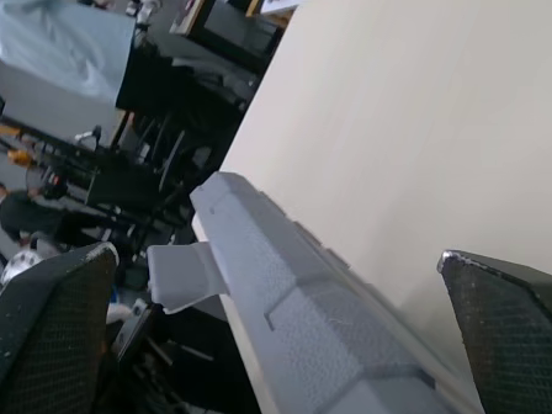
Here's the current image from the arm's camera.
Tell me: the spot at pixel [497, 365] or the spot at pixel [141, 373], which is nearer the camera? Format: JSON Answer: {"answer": "spot at pixel [497, 365]"}
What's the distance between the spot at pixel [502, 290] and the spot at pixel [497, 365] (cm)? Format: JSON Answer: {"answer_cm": 1.3}
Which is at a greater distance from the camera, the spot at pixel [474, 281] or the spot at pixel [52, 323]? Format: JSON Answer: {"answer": "spot at pixel [474, 281]"}
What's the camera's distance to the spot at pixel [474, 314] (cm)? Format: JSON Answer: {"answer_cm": 8.8}
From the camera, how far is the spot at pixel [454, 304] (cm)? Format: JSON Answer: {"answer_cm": 9.5}
